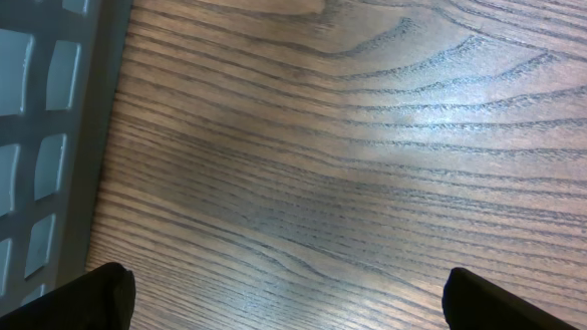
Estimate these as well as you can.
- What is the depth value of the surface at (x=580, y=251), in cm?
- The surface at (x=580, y=251) sits about 15.8 centimeters away.
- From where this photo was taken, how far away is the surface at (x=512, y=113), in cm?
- About 15.0 centimeters from the camera.
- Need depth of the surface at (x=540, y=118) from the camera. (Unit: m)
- Approximately 0.149 meters.
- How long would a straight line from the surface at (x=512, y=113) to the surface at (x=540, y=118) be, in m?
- Approximately 0.012 meters.
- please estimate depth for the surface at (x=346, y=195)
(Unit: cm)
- Around 16.7 centimeters.
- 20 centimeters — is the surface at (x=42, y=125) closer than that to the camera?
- yes
